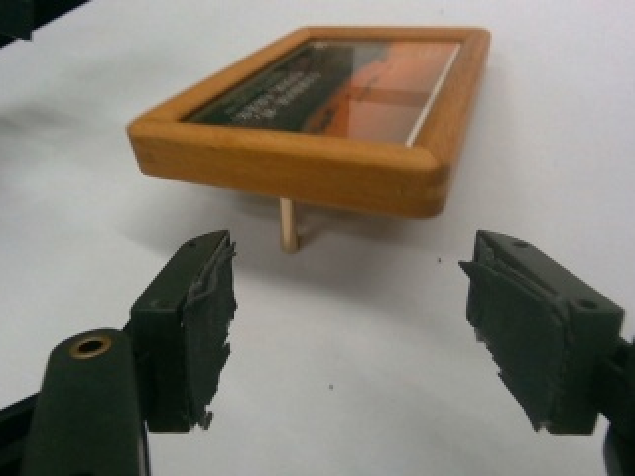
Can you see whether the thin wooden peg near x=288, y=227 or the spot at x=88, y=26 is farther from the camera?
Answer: It would be the spot at x=88, y=26.
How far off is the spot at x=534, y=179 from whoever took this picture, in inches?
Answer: About 7.7 in from the camera.
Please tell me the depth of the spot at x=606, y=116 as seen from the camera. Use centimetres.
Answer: It's roughly 21.6 cm from the lens.
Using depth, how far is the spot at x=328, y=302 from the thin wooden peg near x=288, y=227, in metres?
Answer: Best guess: 0.036 m.
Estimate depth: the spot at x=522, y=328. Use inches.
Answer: Close to 3.1 in.
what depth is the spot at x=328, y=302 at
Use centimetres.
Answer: 17.3 cm or so.
